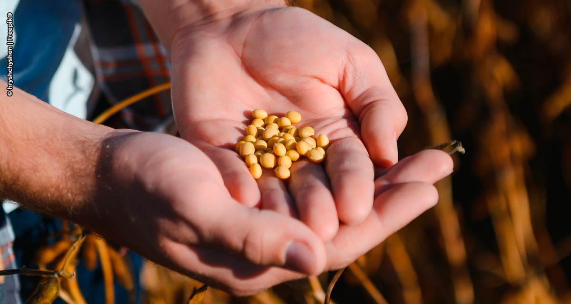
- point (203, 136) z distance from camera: 36.2 cm
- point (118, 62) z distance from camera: 49.4 cm
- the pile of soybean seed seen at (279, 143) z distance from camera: 37.3 cm
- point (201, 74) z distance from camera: 39.1 cm
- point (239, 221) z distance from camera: 27.5 cm
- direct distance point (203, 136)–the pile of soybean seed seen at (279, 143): 3.9 cm
